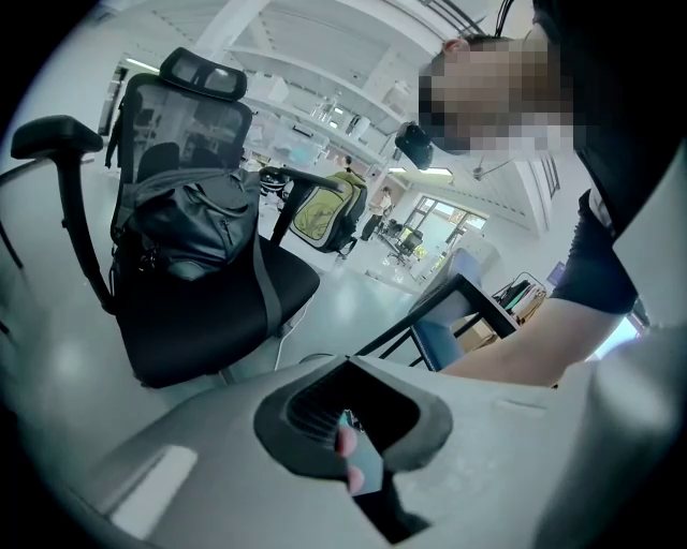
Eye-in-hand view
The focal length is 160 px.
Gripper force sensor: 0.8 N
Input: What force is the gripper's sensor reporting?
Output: The gripper force sensor reads 0.8 N.
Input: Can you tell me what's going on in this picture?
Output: A fisheye view of a bright indoor workspace shows an office chair with a bag on it at the left and a person with a blurred face leaning in at the right.
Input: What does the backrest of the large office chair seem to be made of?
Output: Mesh fabric
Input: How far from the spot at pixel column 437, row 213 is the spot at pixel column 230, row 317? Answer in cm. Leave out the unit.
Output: 588
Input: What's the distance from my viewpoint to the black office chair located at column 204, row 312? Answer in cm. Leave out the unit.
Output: 24
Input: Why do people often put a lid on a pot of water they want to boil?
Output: A lid traps heat and steam, so the water boils faster.
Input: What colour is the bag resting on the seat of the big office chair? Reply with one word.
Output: Black
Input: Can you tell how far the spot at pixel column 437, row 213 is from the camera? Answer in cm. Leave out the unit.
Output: 468
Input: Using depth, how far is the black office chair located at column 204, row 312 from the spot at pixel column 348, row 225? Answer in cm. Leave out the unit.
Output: 65
